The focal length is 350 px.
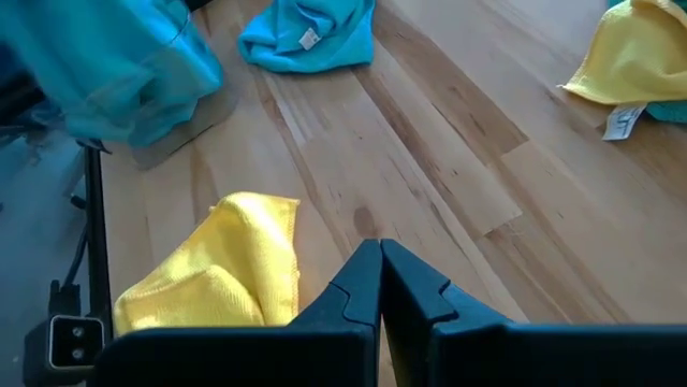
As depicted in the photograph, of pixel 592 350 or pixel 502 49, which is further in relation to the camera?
pixel 502 49

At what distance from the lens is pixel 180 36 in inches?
12.88

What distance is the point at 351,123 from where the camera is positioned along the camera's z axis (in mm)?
346

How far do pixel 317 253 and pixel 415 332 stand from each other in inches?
9.15

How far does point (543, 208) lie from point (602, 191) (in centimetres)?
4.3

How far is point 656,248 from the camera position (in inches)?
9.05

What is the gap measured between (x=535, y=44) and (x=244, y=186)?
12.29 inches

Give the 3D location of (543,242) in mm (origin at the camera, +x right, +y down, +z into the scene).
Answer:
(140, 35, 250)

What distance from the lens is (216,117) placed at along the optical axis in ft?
1.315

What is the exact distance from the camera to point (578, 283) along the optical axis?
0.234m

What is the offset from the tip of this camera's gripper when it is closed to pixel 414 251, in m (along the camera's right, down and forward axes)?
(0.041, 0.026, 0.165)

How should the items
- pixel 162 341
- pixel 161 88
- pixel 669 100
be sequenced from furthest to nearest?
pixel 161 88, pixel 669 100, pixel 162 341

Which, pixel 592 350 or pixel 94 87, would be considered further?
pixel 94 87

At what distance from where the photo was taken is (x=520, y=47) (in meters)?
0.330

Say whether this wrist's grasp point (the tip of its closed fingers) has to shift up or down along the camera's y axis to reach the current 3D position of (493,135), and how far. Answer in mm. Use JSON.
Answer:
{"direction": "up", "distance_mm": 68}

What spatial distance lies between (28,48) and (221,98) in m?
0.171

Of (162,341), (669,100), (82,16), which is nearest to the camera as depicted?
(162,341)

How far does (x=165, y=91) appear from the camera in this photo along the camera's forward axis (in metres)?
0.353

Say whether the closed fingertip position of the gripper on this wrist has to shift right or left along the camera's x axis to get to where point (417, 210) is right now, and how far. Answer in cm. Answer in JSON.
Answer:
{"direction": "right", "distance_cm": 4.5}

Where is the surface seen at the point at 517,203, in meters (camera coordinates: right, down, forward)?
(0.130, 0.007, 0.268)

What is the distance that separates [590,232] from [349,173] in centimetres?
19.3

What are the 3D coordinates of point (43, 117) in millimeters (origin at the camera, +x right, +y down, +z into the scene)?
(-281, -70, 316)

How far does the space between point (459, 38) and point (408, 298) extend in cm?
35.3

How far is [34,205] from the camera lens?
177.2 cm

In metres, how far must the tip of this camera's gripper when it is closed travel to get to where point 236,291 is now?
0.185

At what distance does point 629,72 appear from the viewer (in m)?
0.260

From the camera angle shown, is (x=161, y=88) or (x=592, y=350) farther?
(x=161, y=88)
